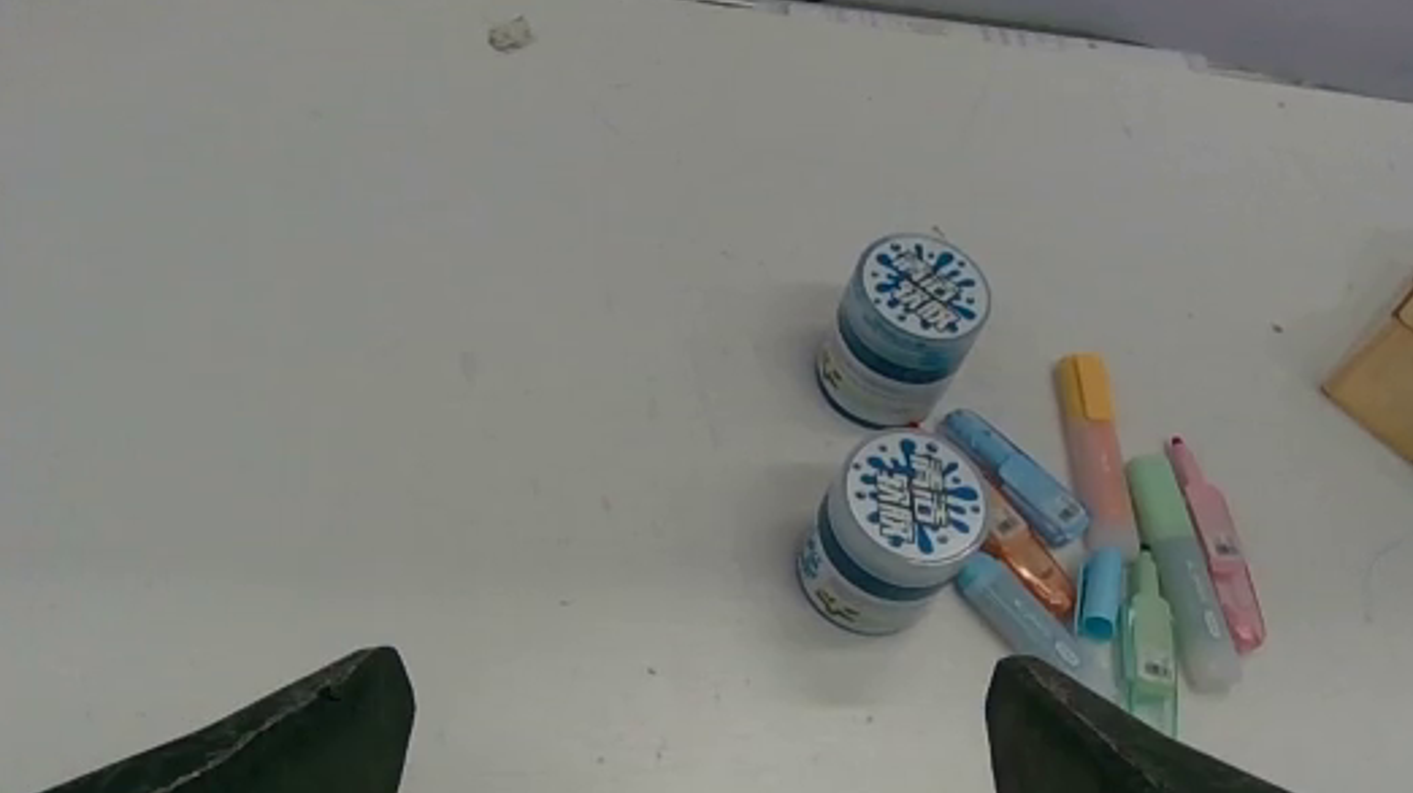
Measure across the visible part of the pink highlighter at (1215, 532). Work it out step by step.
Real span ≈ 10.8 cm
Endpoints: (1186, 447), (1255, 647)
Apparent span = √((1255 − 1186)² + (647 − 447)²) = 212 px
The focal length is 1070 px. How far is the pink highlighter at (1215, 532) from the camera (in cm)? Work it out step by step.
Distance from the camera = focal length × real span ÷ apparent span = 1070 × 10.8 ÷ 212 = 54.5 cm
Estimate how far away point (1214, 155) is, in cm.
66.9
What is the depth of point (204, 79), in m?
0.545
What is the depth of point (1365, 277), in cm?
64.4
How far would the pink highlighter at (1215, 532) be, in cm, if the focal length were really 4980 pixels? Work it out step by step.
Distance from the camera = focal length × real span ÷ apparent span = 4980 × 10.8 ÷ 212 = 253.7 cm
